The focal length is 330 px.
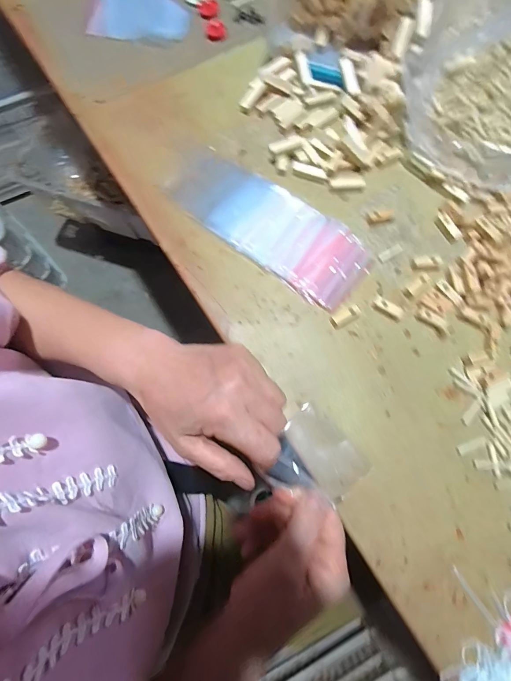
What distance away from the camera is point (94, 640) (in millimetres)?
218

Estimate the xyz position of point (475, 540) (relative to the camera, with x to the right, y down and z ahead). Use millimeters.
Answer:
(197, 179, 299)

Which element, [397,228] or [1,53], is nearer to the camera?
[397,228]

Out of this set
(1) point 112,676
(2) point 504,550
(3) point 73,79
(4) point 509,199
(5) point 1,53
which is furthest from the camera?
(5) point 1,53

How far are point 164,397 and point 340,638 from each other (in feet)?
1.912

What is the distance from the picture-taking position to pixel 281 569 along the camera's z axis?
22.1 cm

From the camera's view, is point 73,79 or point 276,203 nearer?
point 276,203

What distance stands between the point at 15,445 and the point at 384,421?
0.984 feet

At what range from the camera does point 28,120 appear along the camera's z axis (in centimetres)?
102.6

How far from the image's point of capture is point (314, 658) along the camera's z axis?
21.40 inches

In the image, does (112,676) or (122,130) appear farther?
(122,130)

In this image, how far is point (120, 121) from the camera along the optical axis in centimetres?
41.9

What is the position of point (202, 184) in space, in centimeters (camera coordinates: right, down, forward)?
(-6.3, -18.5, 39.7)

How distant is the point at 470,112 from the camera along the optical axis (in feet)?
1.358

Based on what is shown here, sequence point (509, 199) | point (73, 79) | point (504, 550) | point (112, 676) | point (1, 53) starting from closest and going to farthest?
point (112, 676) < point (504, 550) < point (509, 199) < point (73, 79) < point (1, 53)

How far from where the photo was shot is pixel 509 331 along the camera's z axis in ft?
1.146

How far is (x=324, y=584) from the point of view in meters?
0.223

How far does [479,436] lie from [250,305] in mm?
257

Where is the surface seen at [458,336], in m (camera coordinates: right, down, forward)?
(0.210, -0.004, 0.347)

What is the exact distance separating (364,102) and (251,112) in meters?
0.137

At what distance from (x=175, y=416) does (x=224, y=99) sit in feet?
1.345

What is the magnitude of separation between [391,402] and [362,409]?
31 millimetres

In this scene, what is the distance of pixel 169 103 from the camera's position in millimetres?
429
